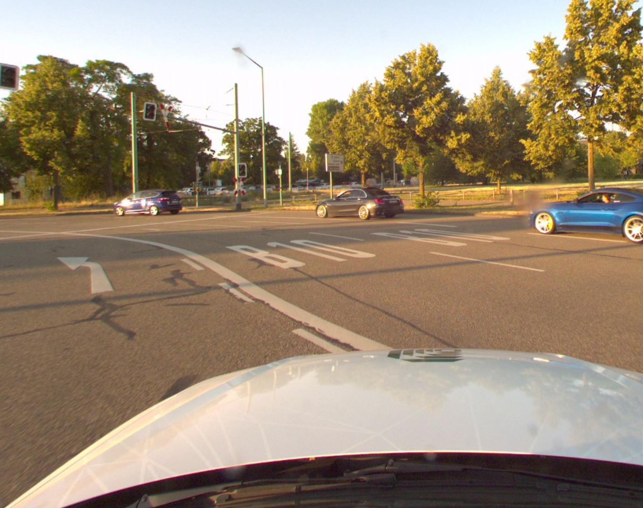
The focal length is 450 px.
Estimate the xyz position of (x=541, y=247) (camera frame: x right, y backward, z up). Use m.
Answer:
(4.99, -9.55, 0.07)

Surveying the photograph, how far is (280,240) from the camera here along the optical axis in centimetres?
1280

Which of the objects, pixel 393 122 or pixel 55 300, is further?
pixel 393 122

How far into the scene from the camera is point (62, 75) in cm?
3723

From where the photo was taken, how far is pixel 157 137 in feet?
172

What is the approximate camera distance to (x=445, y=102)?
891 inches

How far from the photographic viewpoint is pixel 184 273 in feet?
28.3

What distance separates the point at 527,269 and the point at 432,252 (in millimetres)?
2490

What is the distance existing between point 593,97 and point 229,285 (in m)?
17.0

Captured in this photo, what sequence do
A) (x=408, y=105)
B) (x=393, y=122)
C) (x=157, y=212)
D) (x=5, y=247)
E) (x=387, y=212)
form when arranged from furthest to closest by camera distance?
1. (x=157, y=212)
2. (x=408, y=105)
3. (x=393, y=122)
4. (x=387, y=212)
5. (x=5, y=247)

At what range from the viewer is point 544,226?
1207 centimetres

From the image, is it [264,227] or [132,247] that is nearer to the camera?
[132,247]

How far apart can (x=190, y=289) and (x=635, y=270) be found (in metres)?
6.98

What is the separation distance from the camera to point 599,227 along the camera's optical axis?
34.6 ft

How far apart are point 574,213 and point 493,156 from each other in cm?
1849

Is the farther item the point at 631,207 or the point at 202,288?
the point at 631,207

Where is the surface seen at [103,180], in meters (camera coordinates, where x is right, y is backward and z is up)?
(-24.49, -58.75, 8.88)

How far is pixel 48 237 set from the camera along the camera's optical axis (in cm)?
1656

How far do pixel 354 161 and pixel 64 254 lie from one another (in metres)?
28.4

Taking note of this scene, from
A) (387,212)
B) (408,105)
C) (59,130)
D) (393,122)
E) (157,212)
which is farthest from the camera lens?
(59,130)

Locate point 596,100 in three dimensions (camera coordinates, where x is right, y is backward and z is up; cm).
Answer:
(1142, -1622, 616)

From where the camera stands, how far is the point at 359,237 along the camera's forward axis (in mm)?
12722

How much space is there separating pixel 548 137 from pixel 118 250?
1696 cm
